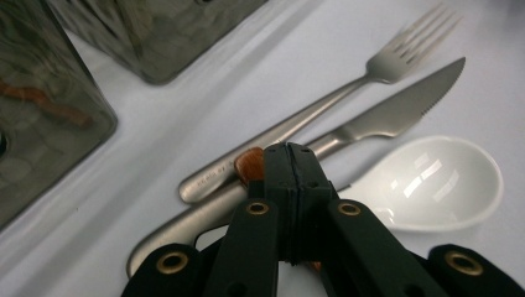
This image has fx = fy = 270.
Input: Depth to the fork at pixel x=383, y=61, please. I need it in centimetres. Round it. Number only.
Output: 17
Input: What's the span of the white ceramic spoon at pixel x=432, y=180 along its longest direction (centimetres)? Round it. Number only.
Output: 7
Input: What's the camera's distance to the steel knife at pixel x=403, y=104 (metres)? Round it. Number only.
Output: 0.16
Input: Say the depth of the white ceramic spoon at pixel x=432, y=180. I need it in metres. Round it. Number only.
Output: 0.13
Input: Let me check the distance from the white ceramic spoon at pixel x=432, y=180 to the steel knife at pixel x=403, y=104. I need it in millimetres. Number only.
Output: 50
